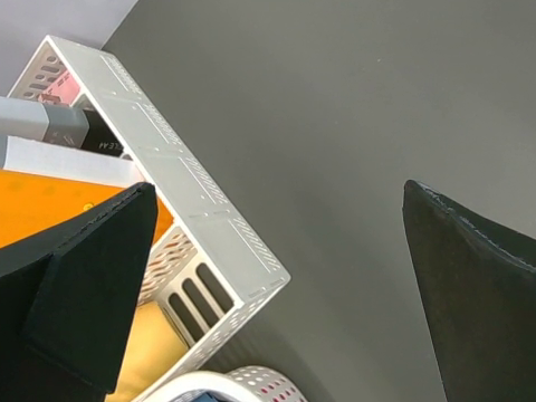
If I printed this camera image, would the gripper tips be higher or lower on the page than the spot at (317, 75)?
Lower.
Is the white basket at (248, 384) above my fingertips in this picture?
No.
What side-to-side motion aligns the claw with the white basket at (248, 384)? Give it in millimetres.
21 millimetres to the left.
